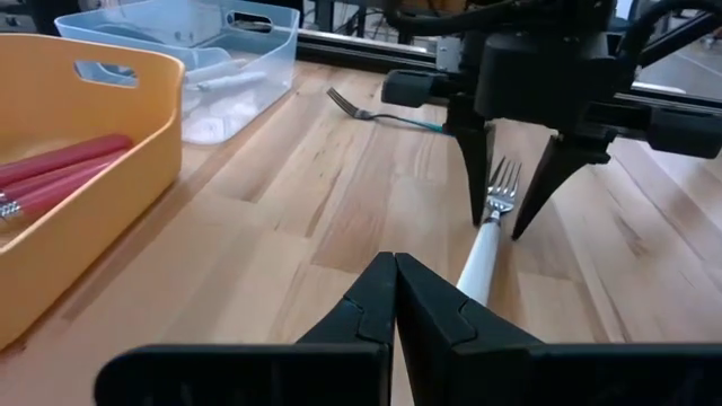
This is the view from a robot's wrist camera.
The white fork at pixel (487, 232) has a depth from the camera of 25 cm.
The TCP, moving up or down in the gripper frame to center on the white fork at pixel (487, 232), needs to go 5 cm down.
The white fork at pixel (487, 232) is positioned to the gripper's right.
